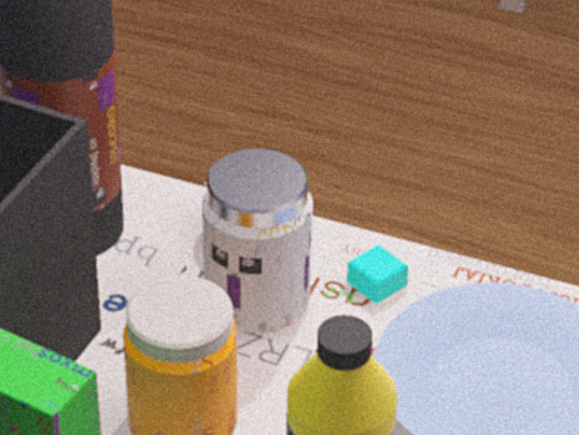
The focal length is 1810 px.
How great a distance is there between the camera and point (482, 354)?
1.16 metres

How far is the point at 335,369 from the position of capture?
0.96 m

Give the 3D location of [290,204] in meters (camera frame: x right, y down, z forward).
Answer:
(0.001, -0.008, 1.117)

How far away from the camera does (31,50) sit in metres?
1.12

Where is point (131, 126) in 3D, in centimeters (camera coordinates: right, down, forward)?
(-21.1, -12.2, 242.6)

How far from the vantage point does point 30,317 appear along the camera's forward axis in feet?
3.54

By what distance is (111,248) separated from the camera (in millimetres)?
1242

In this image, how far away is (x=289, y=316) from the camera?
1172 mm

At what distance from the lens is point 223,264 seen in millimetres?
1143

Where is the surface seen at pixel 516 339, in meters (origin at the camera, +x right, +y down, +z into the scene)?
(0.147, 0.079, 1.172)

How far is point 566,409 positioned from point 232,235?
23.4 centimetres

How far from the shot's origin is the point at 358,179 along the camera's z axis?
2.35m

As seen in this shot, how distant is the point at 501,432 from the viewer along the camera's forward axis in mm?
1109
